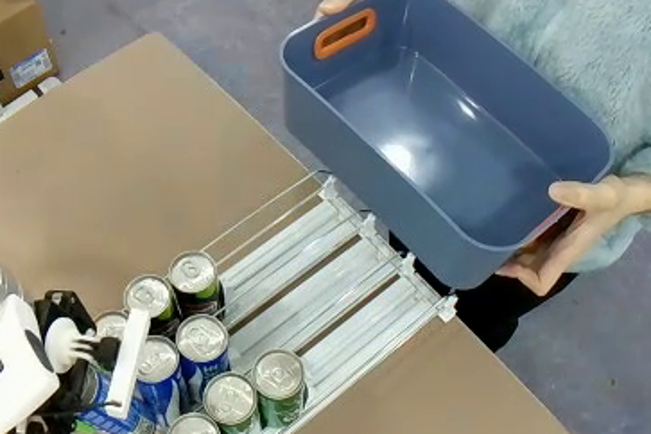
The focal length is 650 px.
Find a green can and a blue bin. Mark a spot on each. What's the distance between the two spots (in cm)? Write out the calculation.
Green can: at (278, 373), depth ≈ 62.1 cm
Blue bin: at (445, 131), depth ≈ 67.6 cm
Offset in the image plane ≈ 30.9 cm
Depth offset = 67.6 - 62.1 = 5.5 cm
Distance = √(offset in the image plane² + depth offset²) = √(30.9² + 5.5²) = 31.4 cm
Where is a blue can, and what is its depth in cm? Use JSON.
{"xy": [201, 338], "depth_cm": 63.1}
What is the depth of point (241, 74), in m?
2.07
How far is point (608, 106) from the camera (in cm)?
59.1
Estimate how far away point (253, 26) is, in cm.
216.1
